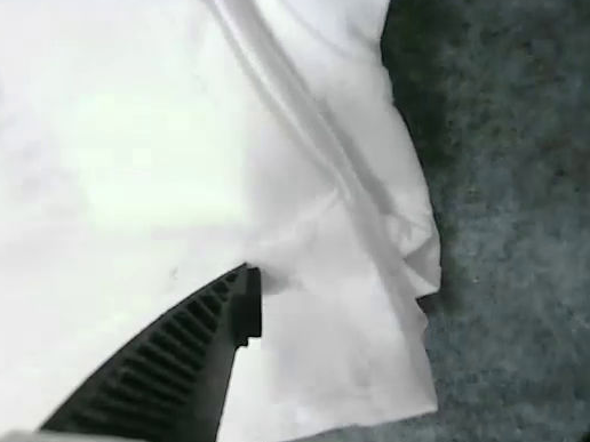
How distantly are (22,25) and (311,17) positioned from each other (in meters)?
0.074

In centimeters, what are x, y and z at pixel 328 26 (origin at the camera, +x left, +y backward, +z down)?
(-0.7, -11.5, -4.3)

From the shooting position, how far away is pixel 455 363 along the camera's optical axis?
14.8cm

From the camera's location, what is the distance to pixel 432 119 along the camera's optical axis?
12.5cm

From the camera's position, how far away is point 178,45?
0.124 m

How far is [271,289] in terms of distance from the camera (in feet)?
0.457

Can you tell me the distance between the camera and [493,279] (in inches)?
5.40

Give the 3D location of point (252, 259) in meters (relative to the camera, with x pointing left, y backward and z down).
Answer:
(0.011, -0.137, 0.010)

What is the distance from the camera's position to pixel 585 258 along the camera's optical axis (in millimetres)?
131

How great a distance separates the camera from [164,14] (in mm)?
122

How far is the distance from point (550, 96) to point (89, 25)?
0.363 ft

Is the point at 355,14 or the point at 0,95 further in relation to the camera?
the point at 0,95

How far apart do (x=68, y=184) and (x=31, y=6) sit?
46mm

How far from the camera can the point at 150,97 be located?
0.428 ft

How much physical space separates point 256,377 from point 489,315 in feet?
0.220

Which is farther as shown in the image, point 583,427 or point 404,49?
point 583,427

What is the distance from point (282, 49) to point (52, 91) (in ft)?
0.209

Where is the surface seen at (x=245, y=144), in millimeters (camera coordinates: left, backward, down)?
(12, -126, -19)

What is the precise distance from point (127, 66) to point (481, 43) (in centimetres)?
8.5

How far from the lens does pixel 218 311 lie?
115 millimetres
